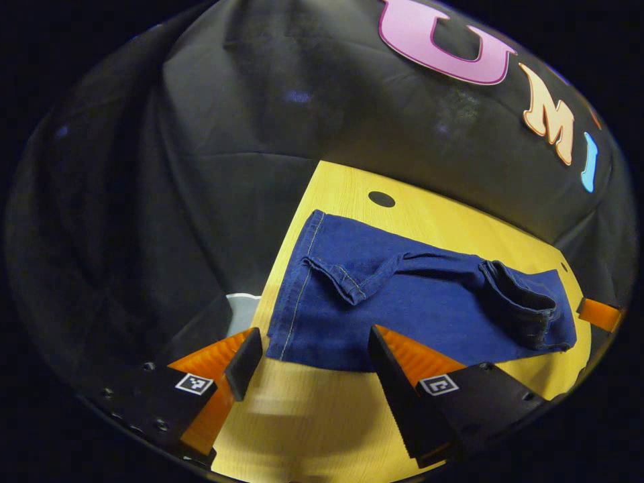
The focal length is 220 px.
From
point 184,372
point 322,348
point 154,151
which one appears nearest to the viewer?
point 184,372

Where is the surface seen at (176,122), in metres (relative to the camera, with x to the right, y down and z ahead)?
(-0.329, -0.311, 0.330)

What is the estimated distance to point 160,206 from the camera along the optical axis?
405mm

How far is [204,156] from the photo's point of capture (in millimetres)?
414

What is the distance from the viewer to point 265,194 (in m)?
0.52

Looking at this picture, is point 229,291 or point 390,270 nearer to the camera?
point 390,270

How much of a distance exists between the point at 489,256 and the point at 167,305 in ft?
2.65

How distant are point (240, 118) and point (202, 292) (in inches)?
23.80

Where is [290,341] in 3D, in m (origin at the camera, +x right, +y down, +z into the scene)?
(-0.026, 0.093, 0.156)

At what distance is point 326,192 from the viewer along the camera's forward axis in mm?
365

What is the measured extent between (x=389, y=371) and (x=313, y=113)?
46.9 centimetres

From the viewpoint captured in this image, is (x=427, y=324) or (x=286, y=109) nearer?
(x=427, y=324)

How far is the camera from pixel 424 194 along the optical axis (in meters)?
0.45

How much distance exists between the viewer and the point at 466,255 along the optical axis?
26.7 centimetres

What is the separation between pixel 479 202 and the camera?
448 millimetres

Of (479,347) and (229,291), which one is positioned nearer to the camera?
(479,347)

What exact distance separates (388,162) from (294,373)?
0.47 meters

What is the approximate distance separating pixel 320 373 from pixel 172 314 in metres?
0.59

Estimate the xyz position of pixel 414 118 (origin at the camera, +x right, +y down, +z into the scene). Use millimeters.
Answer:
(188, -281, 335)

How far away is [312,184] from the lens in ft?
1.24

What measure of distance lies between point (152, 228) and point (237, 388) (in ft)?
1.65

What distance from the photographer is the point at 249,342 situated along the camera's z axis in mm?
114

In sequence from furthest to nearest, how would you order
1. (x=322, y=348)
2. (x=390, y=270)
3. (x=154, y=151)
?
(x=154, y=151)
(x=390, y=270)
(x=322, y=348)
